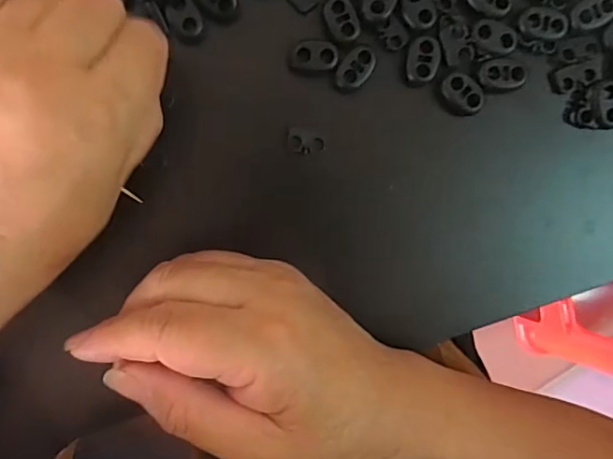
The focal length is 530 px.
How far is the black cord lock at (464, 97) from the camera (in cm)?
23.4
